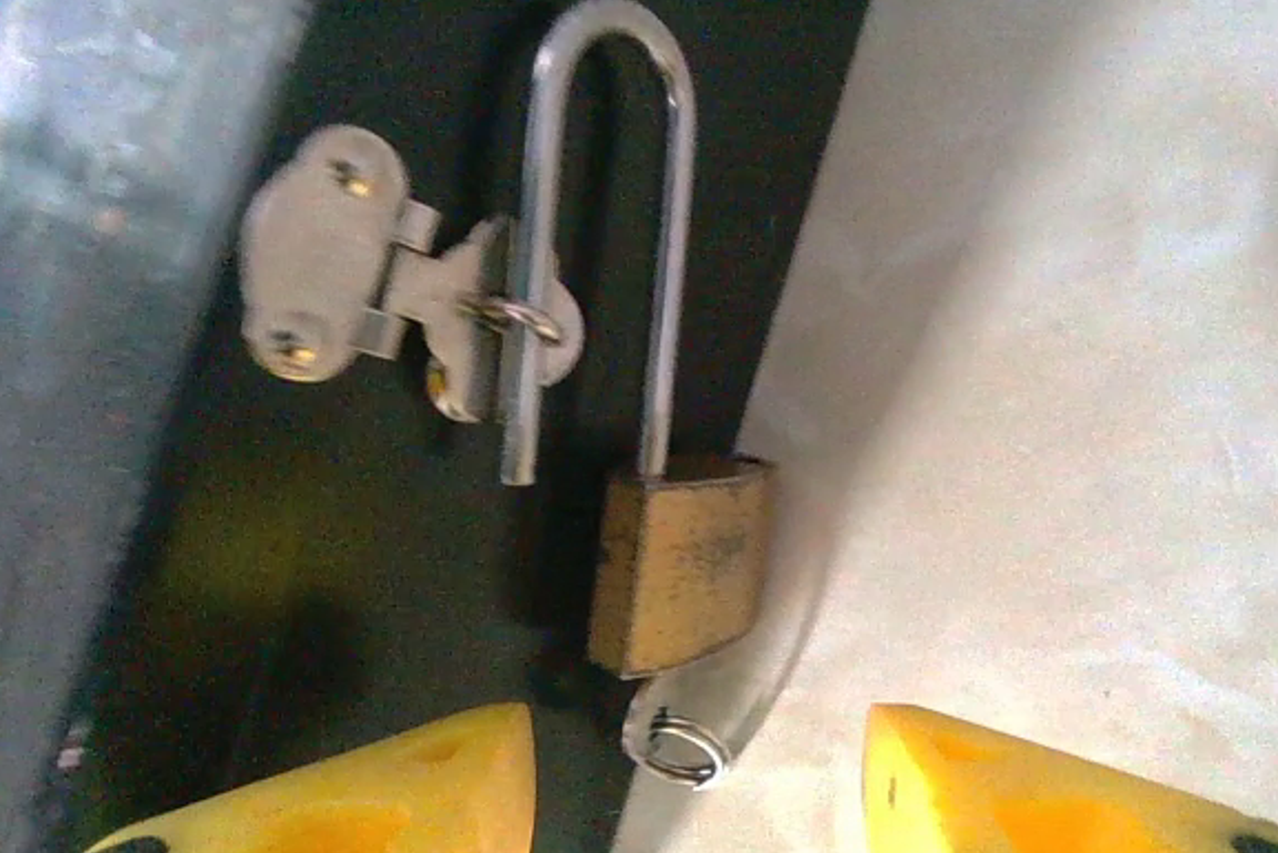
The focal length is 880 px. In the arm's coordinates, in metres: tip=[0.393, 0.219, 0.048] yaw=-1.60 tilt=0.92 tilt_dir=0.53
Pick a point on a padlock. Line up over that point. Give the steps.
Padlock: pixel (685, 519)
Where the gripper would land: (847, 729)
Error right in the image ≈ -0.009 m
Error up in the image ≈ 0.028 m
Image right, in the arm's axes = (cos(yaw), sin(yaw)) = (cos(-1.60), sin(-1.60)) = (-0.029, -1.000)
Image up, in the arm's axes = (-sin(yaw), cos(yaw)) = (1.000, -0.029)
Move = error right × image right + error up × image up = -0.009 × (-0.029, -1.000) + 0.028 × (1.000, -0.029) = (0.028, 0.008) m
Target = tip + move = (0.393, 0.219) + (0.028, 0.008) = (0.421, 0.227) m
Distance to move = √(0.028² + 0.008²) = 0.029 m
Lined up before moving (within 0.02 m)? 0.029 ≥ 0.02, so no
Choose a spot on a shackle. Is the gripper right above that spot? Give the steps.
Shackle: pixel (601, 16)
Where the gripper would land: (847, 729)
Error right in the image ≈ 0.005 m, ignoring height (the point only appears left of the landing spot because of the viewpoint)
Error up in the image ≈ 0.076 m
Image right, in the arm's axes = (cos(yaw), sin(yaw)) = (cos(-1.60), sin(-1.60)) = (-0.029, -1.000)
Image up, in the arm's axes = (-sin(yaw), cos(yaw)) = (1.000, -0.029)
Move = error right × image right + error up × image up = 0.005 × (-0.029, -1.000) + 0.076 × (1.000, -0.029) = (0.076, -0.007) m
Target = tip + move = (0.393, 0.219) + (0.076, -0.007) = (0.469, 0.212) m
Distance to move = √(0.076² + (-0.007)²) = 0.076 m
Lined up (within 0.02 m)? 0.076 ≥ 0.02, so no
